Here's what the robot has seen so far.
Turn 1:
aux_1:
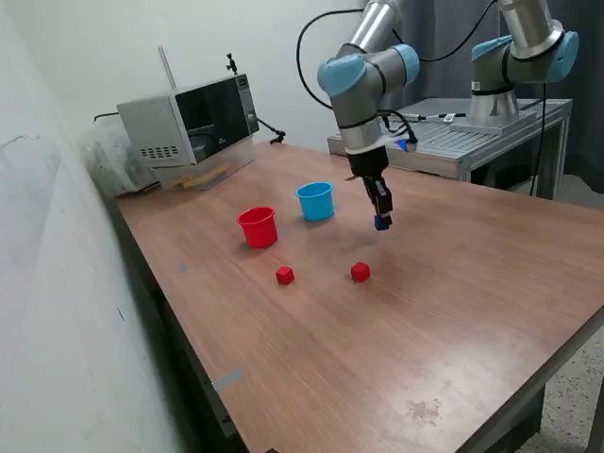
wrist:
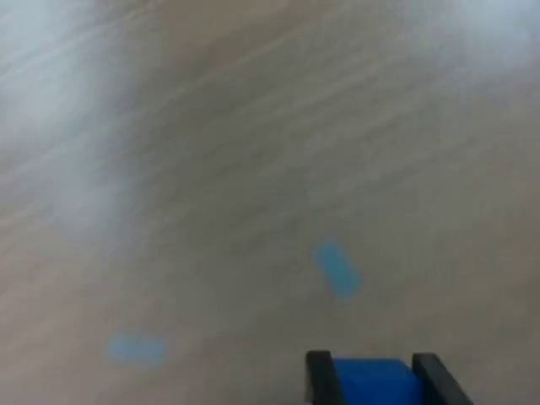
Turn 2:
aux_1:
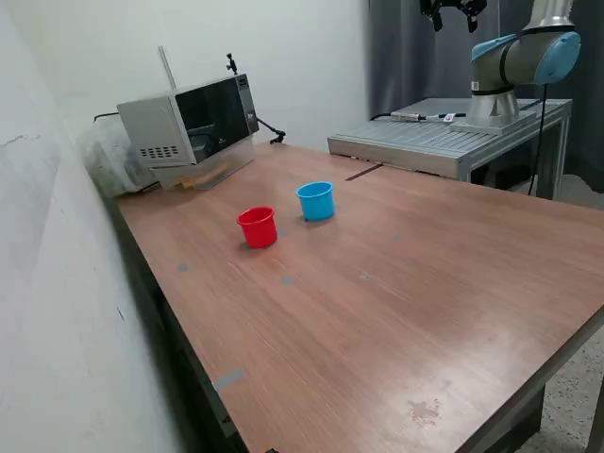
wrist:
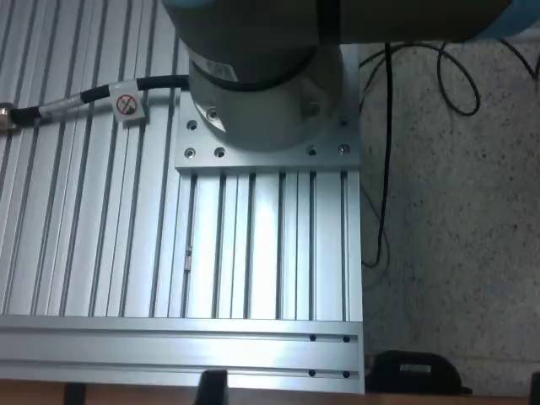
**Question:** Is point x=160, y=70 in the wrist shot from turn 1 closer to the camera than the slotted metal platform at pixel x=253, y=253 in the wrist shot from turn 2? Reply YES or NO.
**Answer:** YES.

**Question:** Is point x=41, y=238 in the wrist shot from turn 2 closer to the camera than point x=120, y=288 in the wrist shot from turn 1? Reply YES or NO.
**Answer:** NO.

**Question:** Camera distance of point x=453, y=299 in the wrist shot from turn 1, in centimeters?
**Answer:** About 21.6 centimetres.

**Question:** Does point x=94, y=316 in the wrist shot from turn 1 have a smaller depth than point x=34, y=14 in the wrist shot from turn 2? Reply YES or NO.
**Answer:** YES.

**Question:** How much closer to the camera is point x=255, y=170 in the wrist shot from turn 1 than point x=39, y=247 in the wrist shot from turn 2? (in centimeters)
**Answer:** 30.8 centimetres.

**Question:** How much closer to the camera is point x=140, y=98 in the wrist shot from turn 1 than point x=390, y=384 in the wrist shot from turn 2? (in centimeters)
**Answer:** 56.5 centimetres.

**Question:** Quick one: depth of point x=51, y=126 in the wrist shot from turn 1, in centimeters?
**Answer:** About 21.3 centimetres.

